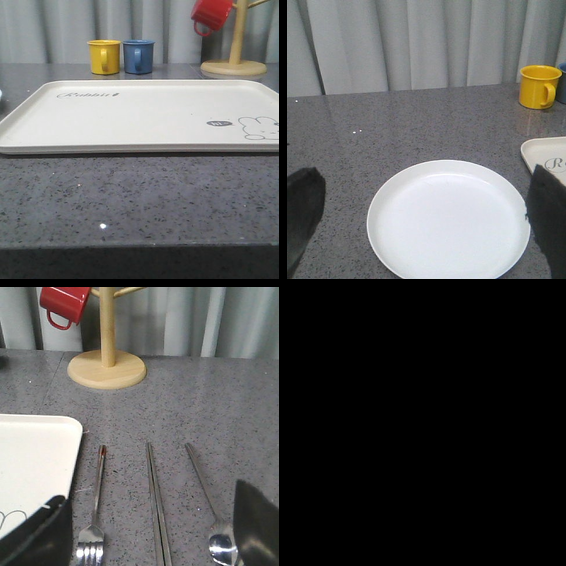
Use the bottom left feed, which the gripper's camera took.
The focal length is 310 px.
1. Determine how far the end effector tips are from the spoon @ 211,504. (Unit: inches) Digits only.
9.8
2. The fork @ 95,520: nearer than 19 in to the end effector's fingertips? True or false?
true
